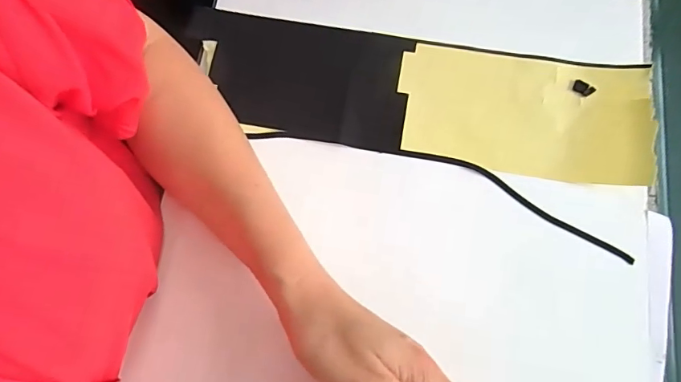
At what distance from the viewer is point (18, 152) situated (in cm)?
19.2

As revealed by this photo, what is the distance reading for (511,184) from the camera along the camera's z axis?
35.5cm

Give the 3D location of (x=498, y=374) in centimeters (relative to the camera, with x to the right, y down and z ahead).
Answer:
(13.4, 15.6, 38.5)

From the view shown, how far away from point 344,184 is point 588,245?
19.7 cm

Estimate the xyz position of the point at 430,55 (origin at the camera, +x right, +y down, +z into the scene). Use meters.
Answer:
(0.077, -0.117, 0.392)

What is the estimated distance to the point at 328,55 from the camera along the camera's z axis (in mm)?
406

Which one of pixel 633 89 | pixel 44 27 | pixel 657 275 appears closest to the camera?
pixel 44 27

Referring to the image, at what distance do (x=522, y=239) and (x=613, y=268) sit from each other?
67mm

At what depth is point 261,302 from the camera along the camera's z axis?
0.342m

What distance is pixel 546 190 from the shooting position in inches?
13.94

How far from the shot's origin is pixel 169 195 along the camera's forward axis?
34.5cm

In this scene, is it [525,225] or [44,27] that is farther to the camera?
[525,225]

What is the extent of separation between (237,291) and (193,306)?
0.110ft

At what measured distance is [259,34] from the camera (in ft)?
1.329

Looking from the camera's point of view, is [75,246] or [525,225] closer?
[75,246]

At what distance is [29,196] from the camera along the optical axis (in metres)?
0.195

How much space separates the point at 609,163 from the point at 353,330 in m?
0.249

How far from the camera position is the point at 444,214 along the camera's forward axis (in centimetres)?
38.7

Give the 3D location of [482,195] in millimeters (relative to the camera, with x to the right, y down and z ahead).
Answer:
(114, 4, 366)

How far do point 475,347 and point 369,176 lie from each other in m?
0.175

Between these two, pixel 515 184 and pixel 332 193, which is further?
pixel 332 193

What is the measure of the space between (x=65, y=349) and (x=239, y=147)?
0.155m

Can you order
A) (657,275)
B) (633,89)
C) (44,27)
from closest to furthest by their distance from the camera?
(44,27) < (657,275) < (633,89)
